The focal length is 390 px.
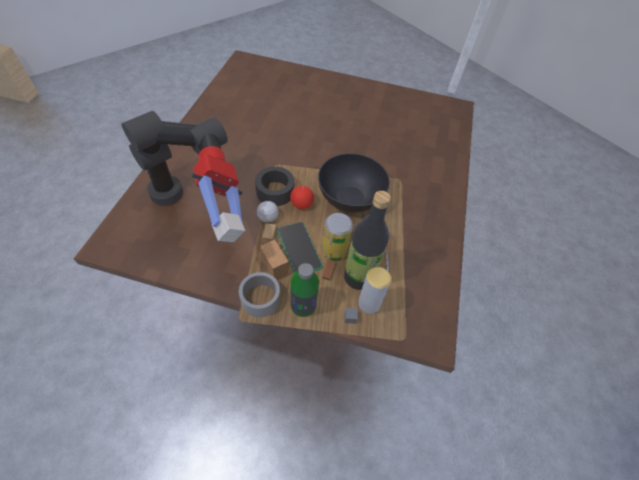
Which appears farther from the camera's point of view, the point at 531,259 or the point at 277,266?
the point at 531,259

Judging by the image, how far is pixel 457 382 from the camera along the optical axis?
1530 millimetres

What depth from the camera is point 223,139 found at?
950mm

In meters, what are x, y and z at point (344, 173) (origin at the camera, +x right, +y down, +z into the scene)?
(0.075, -0.196, 1.146)

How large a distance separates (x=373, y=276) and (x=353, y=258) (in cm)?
6.7

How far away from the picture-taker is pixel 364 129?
4.289 ft

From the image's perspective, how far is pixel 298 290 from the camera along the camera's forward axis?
81.1 cm

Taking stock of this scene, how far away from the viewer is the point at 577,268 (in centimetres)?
188.2

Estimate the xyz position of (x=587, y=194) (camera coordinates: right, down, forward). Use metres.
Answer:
(1.500, -0.254, 2.177)

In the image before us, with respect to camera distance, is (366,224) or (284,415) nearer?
(366,224)

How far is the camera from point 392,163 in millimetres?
1221

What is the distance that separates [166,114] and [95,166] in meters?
0.53

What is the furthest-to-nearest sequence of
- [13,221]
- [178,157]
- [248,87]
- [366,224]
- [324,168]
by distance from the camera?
[13,221] → [248,87] → [178,157] → [324,168] → [366,224]

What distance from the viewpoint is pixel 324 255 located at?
3.261 feet

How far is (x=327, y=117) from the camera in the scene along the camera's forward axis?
4.368ft

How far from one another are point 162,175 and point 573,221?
6.696 feet

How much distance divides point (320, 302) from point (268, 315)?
12.9cm
